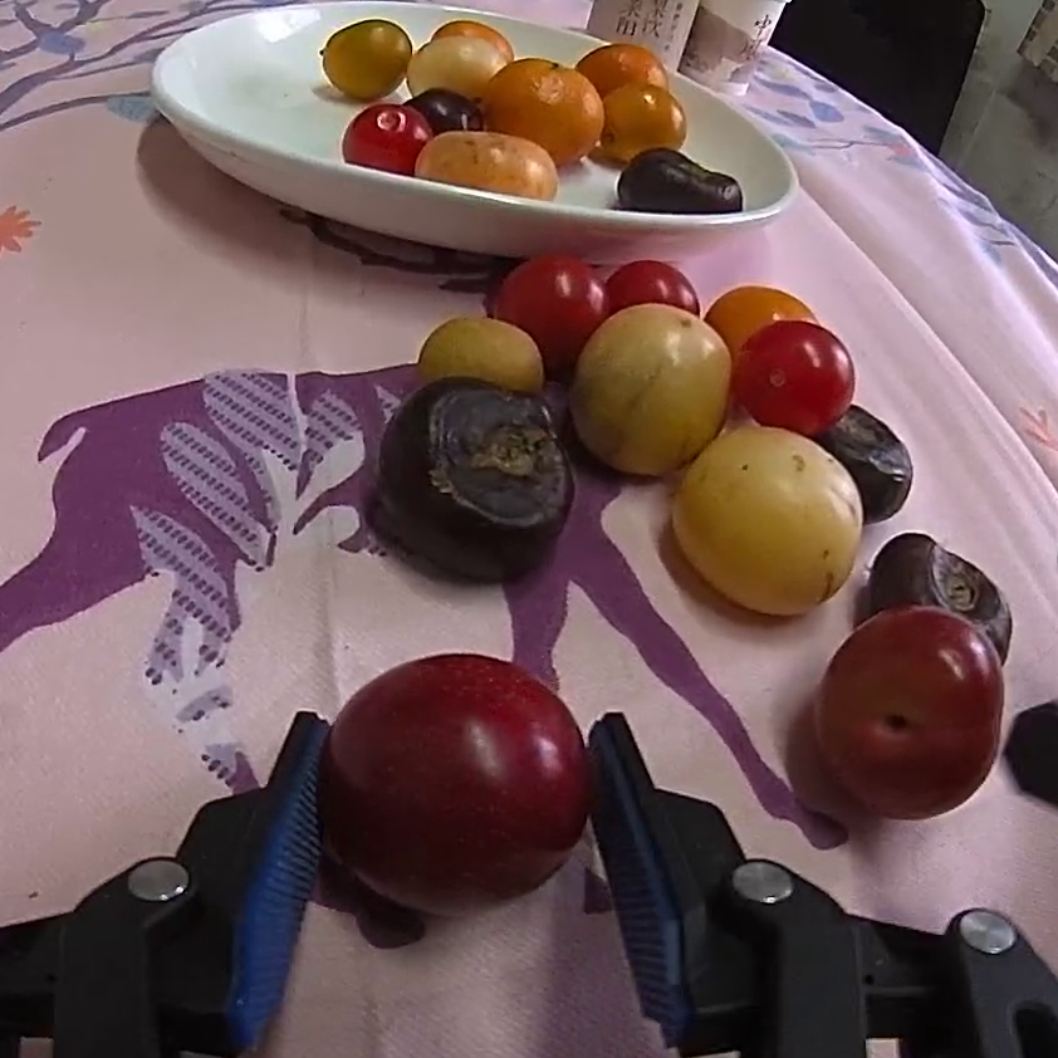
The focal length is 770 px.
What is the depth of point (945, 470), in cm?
21.3
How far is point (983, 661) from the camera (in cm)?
11.7
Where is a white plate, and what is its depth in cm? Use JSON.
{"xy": [241, 89], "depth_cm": 27.5}
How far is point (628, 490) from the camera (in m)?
0.180
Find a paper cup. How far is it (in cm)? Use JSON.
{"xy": [736, 15], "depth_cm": 39.6}
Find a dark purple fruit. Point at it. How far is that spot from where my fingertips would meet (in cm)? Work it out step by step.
Where the fingertips would meet: at (455, 748), depth ≈ 13.1 cm
Dark purple fruit: at (471, 459), depth ≈ 14.8 cm
Forward = object depth − fingertip depth = 14.8 − 13.1 = 1.7 cm
Right of the fingertips ≈ 0.3 cm
Down from the fingertips ≈ -5.2 cm
Total distance = √(forward² + right² + down²) = √(1.7² + 0.3² + (-5.2)²) = 5.5 cm
